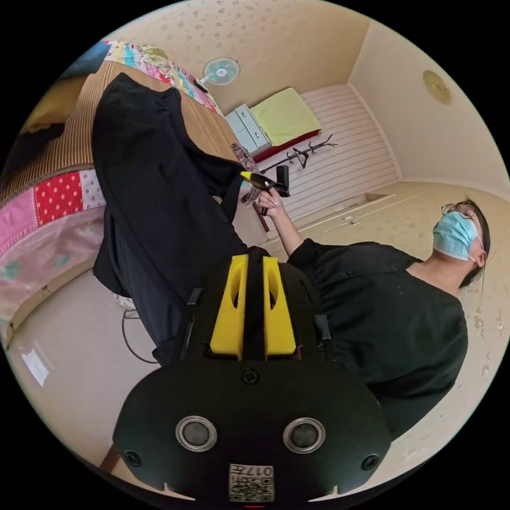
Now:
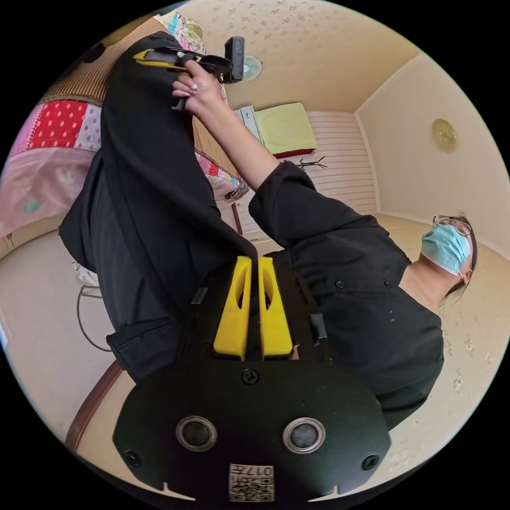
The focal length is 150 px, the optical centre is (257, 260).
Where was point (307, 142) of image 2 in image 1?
[310, 124]
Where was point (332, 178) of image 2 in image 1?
[346, 155]
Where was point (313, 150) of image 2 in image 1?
[319, 130]
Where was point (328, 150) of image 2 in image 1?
[333, 127]
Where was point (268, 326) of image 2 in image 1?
moved
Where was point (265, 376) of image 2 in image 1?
on the gripper
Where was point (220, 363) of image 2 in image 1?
on the gripper
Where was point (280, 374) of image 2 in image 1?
on the gripper
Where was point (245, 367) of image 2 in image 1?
on the gripper
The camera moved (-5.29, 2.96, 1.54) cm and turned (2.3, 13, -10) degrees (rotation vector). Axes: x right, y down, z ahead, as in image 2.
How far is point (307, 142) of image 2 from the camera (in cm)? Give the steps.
Same point in image 1: (310, 124)
Lens distortion: too large to triangulate
Depth by eye ≈ 197.5 cm
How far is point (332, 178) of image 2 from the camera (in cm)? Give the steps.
Same point in image 1: (346, 155)
Lens distortion: too large to triangulate
Depth by eye ≈ 249.2 cm
